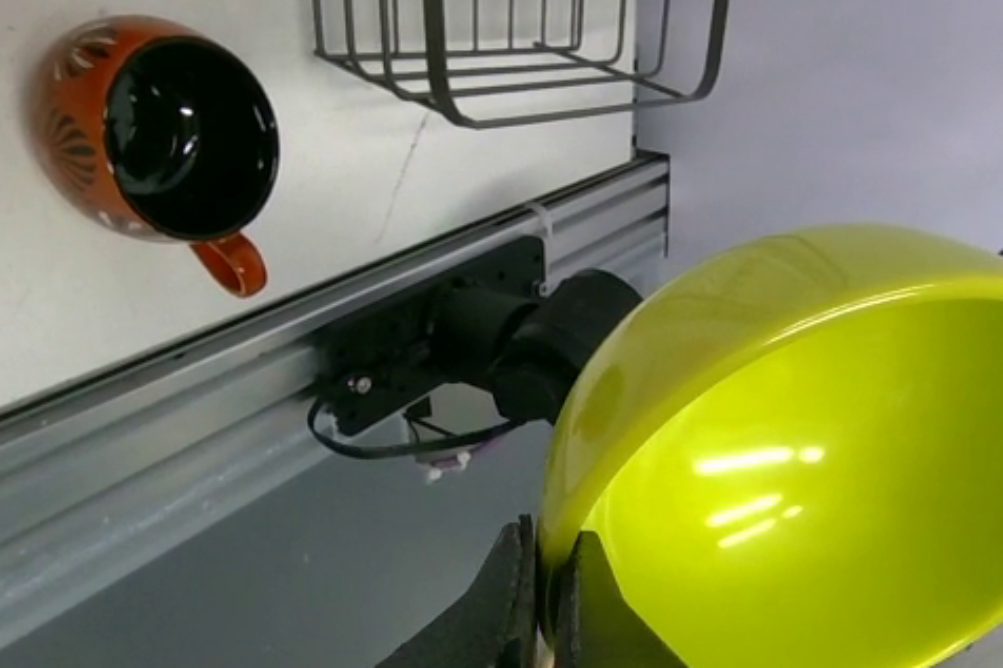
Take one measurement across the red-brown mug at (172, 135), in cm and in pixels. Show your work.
Physical span: about 7.9 cm
Edges: (121, 232), (220, 48)
Apparent span = sqrt((220 - 121)^2 + (232 - 48)^2) = 209 px
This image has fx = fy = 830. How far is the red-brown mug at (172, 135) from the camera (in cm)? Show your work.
Depth = focal length * physical span / apparent span = 830 * 7.9 / 209 = 31.4 cm
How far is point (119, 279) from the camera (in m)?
0.358
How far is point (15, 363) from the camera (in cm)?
33.3
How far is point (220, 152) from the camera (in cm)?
33.9
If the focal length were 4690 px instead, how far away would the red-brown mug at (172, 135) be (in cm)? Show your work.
Depth = focal length * physical span / apparent span = 4690 * 7.9 / 209 = 177.3 cm
